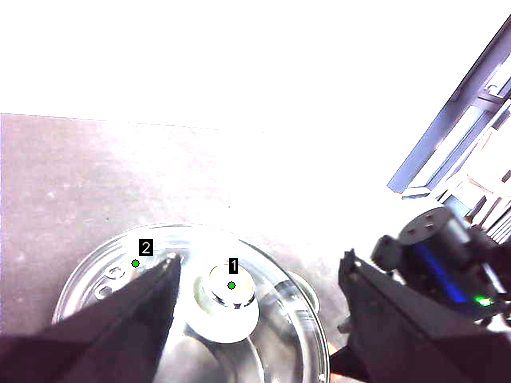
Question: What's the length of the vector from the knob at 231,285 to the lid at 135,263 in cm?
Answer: 12.7 cm

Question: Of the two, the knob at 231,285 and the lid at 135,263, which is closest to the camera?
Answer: the knob

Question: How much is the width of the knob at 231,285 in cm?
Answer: 6.0 cm

